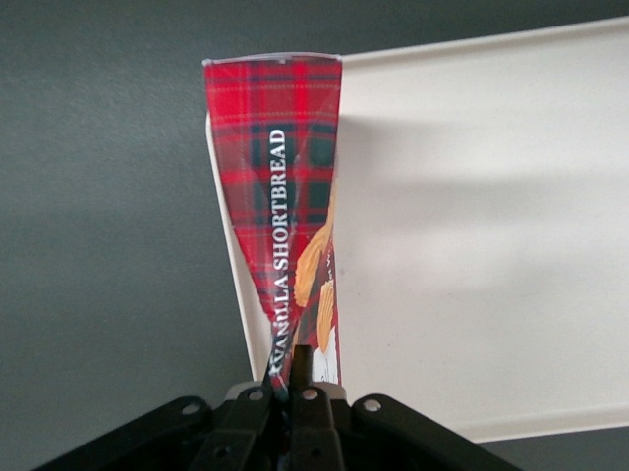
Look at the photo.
Operator: Which of the point at (509, 349) or the point at (411, 59) is the shorter distance from the camera?
Options: the point at (411, 59) | the point at (509, 349)
Robot: the point at (411, 59)
Operator: Measure the point at (330, 333) to the point at (411, 59), straight line.
Options: 163 mm | 289 mm
Robot: 163 mm
Operator: From the camera's point of view, which is nearer: the point at (288, 105) or the point at (436, 394)?
Options: the point at (288, 105) | the point at (436, 394)
Robot: the point at (288, 105)
Operator: I want to know how far the point at (26, 58) is from the camera.
Options: 857 mm | 436 mm | 221 mm
Robot: 221 mm
Operator: At what distance from the camera does the point at (330, 333) appear?
Options: 1009 mm | 567 mm | 318 mm | 179 mm
Robot: 179 mm
Operator: What's the depth of the point at (193, 286) in this frame?
Options: 425 mm | 152 mm | 91 mm | 254 mm
Robot: 254 mm
Operator: How far would I have to move to get from the point at (509, 349) to the point at (288, 105) in a straight line?
Options: 108 mm | 1147 mm | 237 mm | 522 mm
Robot: 237 mm
